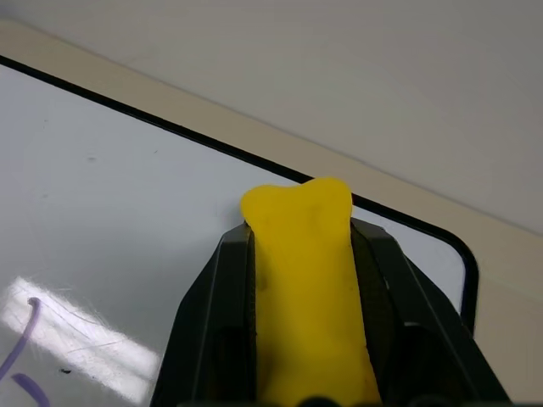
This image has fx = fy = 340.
What distance is point (x=88, y=112) from the camera at? Use cm. Reply in plain English.
Answer: Estimated at 13.7 cm.
What is the depth value of the eraser at (x=307, y=279)? Use cm. Reply in plain English.
Answer: Approximately 8.7 cm.
How far from point (x=243, y=166) is point (x=88, y=112)? Use cm. Reply in plain English.
Answer: They're about 6.9 cm apart.
